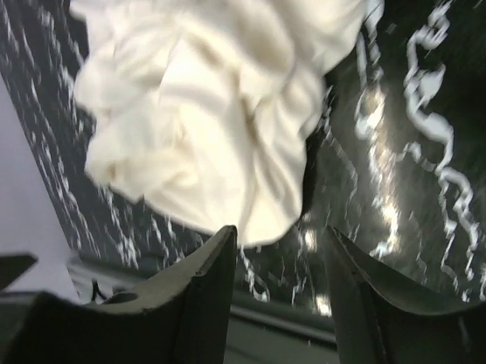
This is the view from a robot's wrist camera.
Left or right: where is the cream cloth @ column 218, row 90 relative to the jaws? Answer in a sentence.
The lateral correction needed for the cream cloth @ column 218, row 90 is to the left.
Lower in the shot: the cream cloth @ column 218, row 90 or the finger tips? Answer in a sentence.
In the shot, the finger tips appear lower than the cream cloth @ column 218, row 90.
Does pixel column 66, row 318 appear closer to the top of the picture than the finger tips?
No.
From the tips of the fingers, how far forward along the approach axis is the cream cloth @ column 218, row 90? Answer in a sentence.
Measured along the approach axis, the fingertips are short of the cream cloth @ column 218, row 90 by 129 mm.
